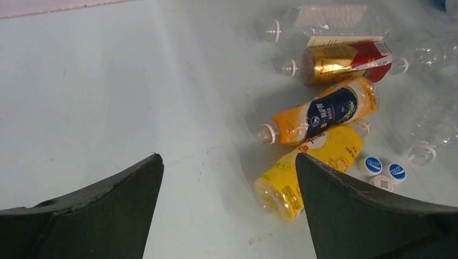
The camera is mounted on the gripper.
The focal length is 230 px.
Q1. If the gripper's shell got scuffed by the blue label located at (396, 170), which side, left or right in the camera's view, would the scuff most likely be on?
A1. right

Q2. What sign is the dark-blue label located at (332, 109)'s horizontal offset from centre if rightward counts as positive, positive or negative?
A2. positive

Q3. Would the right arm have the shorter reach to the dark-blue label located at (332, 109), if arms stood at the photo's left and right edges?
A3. yes

